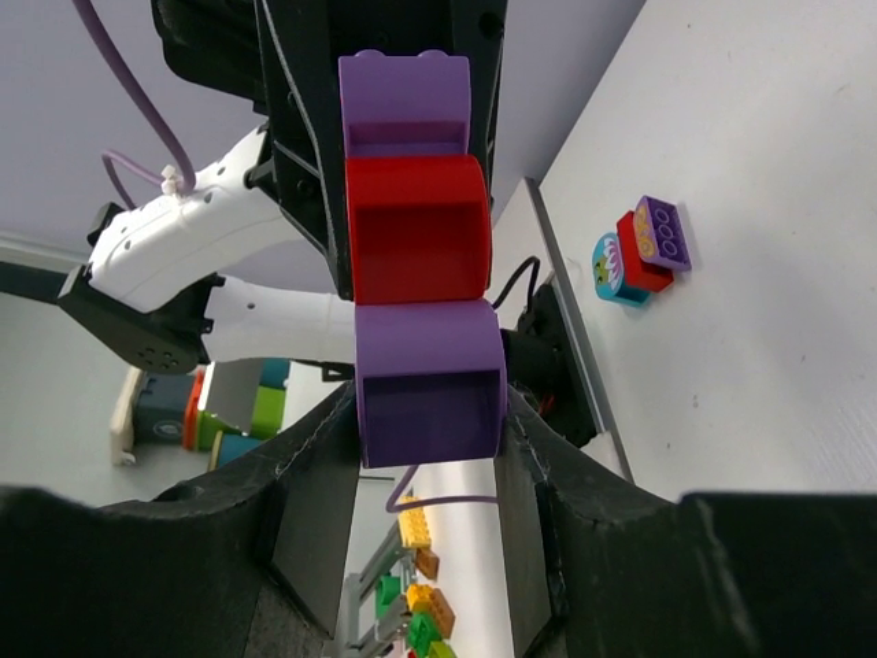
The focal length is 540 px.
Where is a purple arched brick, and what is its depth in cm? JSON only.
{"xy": [406, 106], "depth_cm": 12.8}
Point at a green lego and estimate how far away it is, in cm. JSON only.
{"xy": [425, 634], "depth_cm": 70.5}
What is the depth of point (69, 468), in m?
2.32
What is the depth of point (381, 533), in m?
1.13
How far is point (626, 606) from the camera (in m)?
0.05
